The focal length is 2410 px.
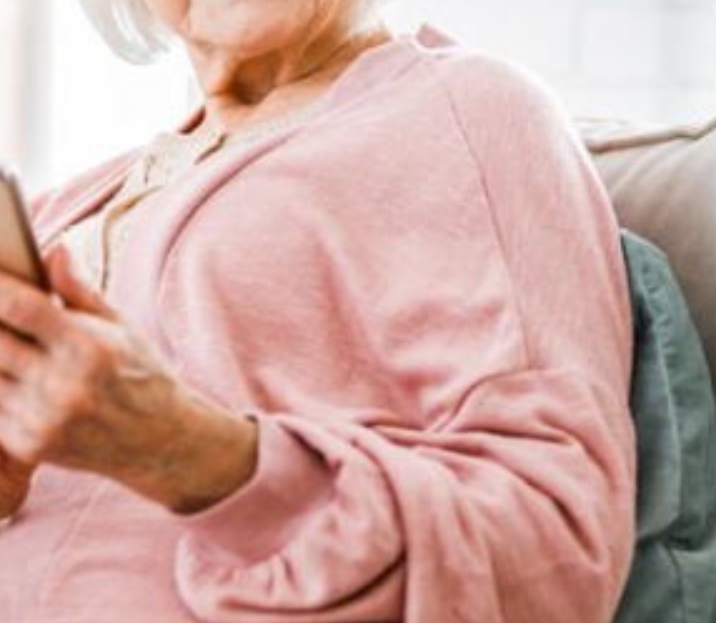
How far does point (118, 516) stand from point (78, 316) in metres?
0.22

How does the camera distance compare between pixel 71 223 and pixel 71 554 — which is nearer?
pixel 71 554

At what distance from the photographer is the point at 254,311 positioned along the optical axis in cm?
140

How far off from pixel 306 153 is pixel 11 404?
35 centimetres

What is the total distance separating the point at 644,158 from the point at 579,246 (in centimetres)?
23

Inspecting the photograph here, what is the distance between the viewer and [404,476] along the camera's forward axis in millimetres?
1230

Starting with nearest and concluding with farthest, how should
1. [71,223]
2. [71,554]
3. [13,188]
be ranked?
[13,188] < [71,554] < [71,223]

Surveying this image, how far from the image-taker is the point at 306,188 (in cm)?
144

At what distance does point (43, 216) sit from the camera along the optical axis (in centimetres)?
170

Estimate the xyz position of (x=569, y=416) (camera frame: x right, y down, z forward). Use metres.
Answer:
(0.11, 0.06, 1.30)

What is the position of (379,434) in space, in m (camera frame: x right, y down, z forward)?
(0.01, 0.07, 1.30)

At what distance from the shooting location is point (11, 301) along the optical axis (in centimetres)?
116

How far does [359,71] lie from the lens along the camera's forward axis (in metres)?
1.55

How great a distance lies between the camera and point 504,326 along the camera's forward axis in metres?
1.33

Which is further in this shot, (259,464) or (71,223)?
(71,223)

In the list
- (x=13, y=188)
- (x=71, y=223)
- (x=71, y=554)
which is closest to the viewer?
(x=13, y=188)

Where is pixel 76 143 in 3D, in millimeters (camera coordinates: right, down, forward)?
(-521, -310, 4429)

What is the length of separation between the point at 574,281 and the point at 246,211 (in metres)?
0.21

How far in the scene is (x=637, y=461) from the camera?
4.59ft

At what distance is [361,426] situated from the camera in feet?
4.35

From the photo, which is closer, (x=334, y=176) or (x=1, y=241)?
(x=1, y=241)

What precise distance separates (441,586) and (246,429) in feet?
0.41
